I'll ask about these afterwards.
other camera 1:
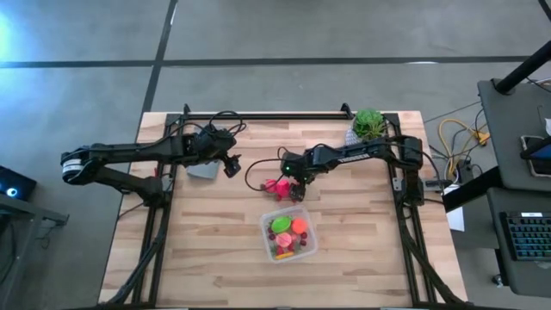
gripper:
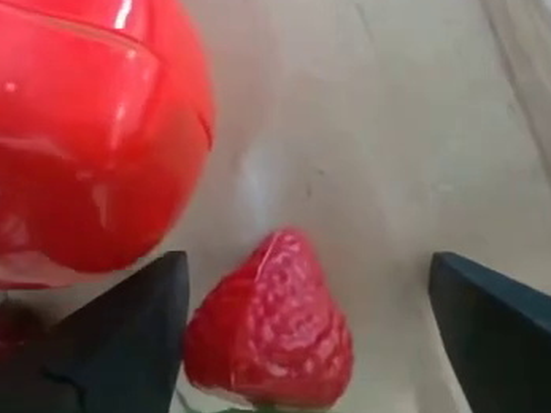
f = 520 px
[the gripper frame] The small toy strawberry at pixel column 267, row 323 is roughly 29 mm across.
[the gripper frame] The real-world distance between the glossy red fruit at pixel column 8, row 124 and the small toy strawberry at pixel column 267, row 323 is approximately 55 mm.
